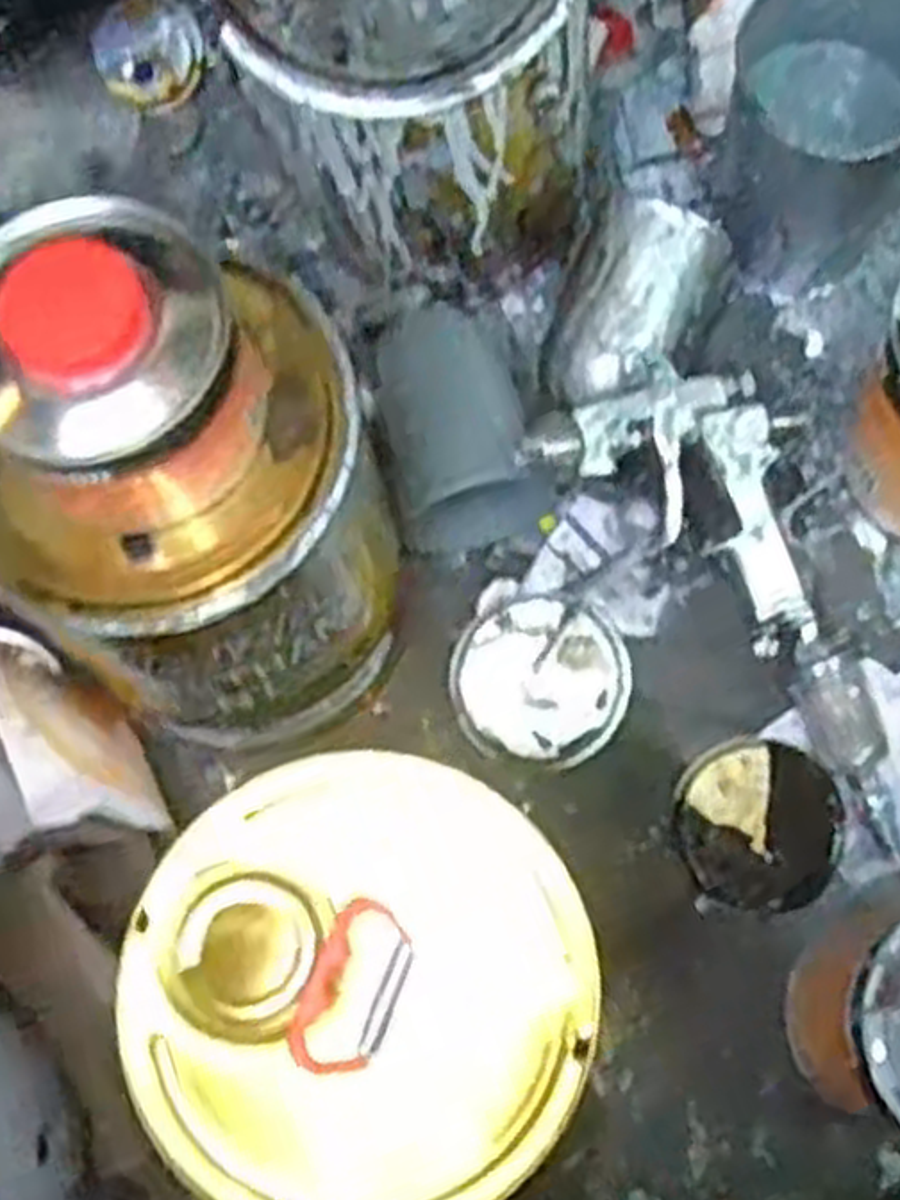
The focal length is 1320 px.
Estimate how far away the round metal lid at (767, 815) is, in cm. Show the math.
Edges: (757, 737), (757, 912)
Real size ≈ 8.8 cm
Size in pixels = 912 − 737 = 175 px
Depth = focal length × real size / size in pixels = 1320 × 8.8 / 175 = 66.4 cm
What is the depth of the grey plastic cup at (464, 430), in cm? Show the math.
Edges: (426, 306), (486, 547)
Real size ≈ 12.9 cm
Size in pixels = √((486 − 426)² + (547 − 306)²) = 248 px
Depth = focal length × real size / size in pixels = 1320 × 12.9 / 248 = 68.7 cm
